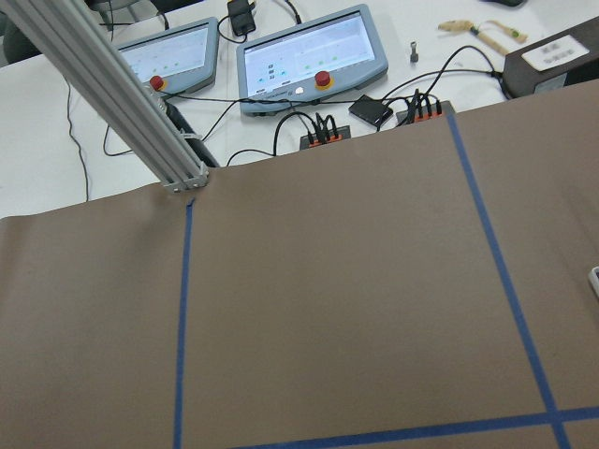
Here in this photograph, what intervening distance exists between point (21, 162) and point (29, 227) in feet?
1.22

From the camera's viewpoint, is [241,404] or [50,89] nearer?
[241,404]

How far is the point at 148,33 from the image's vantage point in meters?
1.11

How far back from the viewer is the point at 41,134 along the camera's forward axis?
1.04 metres

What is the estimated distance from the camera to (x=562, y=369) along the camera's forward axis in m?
0.42

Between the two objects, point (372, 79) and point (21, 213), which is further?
point (21, 213)

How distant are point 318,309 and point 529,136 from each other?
35.2cm

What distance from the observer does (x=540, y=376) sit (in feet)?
1.39

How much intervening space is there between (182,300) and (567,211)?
0.49m

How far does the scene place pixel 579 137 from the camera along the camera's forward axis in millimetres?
539

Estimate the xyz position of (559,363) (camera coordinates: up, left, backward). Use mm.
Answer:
(-138, -254, -424)

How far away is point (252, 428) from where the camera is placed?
18.64 inches

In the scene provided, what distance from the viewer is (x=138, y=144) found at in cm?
57.6

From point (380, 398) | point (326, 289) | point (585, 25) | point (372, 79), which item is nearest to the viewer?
point (380, 398)

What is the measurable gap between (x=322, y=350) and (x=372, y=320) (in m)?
0.07

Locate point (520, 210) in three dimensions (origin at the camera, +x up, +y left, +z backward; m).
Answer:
(0.016, -0.261, -0.514)

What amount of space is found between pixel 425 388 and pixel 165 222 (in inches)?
16.90

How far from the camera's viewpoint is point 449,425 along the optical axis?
0.42 metres

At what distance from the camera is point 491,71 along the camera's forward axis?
2.485 feet

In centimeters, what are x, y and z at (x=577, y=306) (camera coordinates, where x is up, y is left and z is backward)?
(-8.6, -28.5, -44.6)

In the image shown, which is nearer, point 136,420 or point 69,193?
point 136,420

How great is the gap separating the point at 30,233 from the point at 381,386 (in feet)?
2.03

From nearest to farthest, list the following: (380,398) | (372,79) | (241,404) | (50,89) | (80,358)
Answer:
(380,398)
(241,404)
(80,358)
(372,79)
(50,89)
